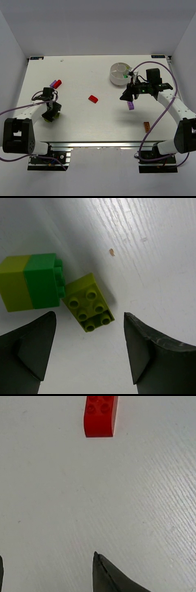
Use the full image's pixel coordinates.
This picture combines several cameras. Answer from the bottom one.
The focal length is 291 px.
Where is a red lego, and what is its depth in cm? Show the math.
Position in the image: (101, 410)
Opposite edges: (84, 408), (116, 412)
Apparent size = sqrt((116 - 84)^2 + (412 - 408)^2) = 32 px
True size ≈ 3.5 cm
Distance = focal length * true size / apparent size = 291 * 3.5 / 32 = 31.8 cm
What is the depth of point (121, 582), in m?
0.10
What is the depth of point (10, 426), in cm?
38.0
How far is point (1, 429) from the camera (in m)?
0.39
